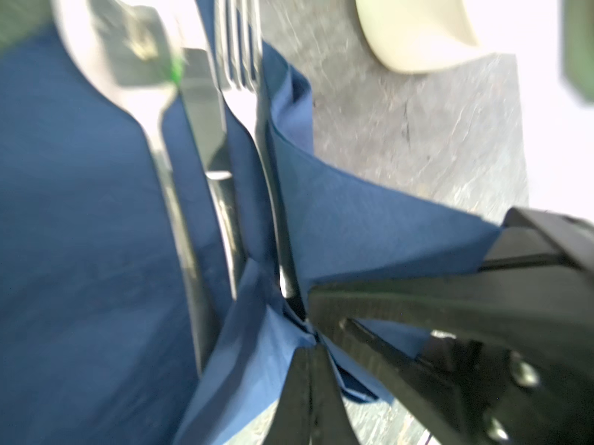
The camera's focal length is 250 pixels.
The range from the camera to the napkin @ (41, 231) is eight centimetres.
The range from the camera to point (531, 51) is thirty-eight centimetres.
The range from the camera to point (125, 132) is nine centimetres.
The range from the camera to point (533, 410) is six centimetres.
